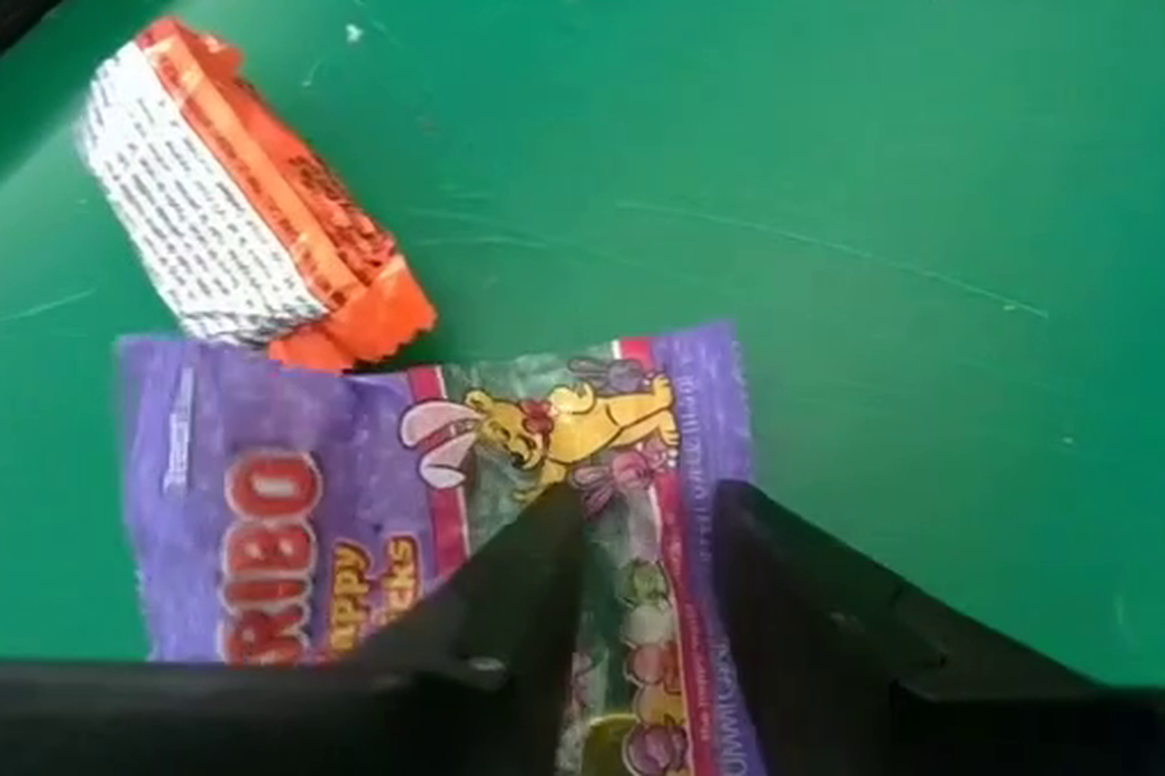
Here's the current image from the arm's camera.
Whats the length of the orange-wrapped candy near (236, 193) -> 2.1 inches
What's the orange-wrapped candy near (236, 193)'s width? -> 1.1 inches
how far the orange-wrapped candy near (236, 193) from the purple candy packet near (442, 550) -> 2.2 inches
